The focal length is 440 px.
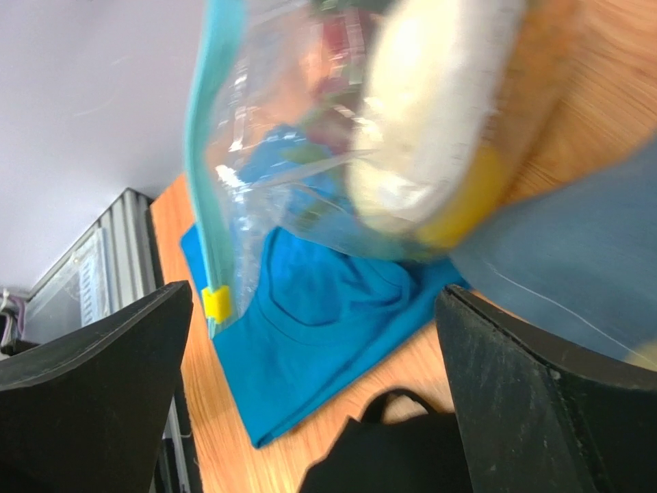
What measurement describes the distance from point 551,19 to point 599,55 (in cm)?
5.0

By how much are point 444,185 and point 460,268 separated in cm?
6.3

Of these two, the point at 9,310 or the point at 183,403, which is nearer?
the point at 183,403

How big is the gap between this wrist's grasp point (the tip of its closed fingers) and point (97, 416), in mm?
76

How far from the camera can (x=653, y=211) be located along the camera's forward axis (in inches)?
6.56

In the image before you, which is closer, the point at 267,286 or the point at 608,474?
the point at 608,474

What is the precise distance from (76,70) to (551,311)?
1.696 ft

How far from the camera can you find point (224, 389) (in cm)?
39.9

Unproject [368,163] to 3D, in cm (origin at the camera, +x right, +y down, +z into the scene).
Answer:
(1.9, -4.0, 21.8)

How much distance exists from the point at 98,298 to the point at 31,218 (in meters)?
0.16

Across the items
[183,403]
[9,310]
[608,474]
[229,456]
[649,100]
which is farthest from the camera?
[9,310]

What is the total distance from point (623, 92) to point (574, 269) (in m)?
0.16

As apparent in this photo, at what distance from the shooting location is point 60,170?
22.10 inches

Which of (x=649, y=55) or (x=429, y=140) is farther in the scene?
(x=649, y=55)

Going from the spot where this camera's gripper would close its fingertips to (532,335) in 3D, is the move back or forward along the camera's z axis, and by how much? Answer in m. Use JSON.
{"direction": "back", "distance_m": 0.050}

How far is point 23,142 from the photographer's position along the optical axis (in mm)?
514

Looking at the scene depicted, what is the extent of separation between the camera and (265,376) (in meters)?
0.36

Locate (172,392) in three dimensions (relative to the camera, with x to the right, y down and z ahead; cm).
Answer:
(-4.8, 4.4, 13.2)

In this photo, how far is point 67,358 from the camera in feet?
0.28

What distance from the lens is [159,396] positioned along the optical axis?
12.2 cm

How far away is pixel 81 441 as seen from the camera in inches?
3.20

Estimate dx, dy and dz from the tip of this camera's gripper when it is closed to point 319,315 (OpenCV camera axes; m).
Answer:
(0.000, 0.037, 0.194)

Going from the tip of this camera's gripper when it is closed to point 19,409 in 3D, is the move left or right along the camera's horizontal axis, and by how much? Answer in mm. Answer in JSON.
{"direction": "left", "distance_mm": 40}

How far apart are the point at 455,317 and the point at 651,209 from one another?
98mm

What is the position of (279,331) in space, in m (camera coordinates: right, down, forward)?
(-0.041, 0.070, 0.362)

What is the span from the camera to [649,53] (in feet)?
0.93

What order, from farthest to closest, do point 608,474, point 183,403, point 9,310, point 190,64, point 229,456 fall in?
point 9,310 → point 190,64 → point 183,403 → point 229,456 → point 608,474
